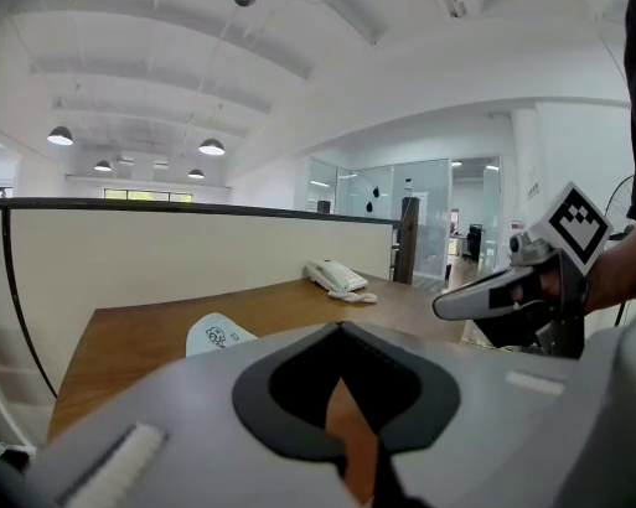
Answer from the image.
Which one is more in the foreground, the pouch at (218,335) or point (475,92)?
The pouch at (218,335) is the nearer one.

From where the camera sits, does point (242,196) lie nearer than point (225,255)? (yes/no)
no

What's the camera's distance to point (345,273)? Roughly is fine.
It's about 0.7 meters away.

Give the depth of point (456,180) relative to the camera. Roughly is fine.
Roughly 3.4 meters.

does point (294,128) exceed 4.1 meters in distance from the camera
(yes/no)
no

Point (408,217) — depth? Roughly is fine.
Close to 1.8 meters.

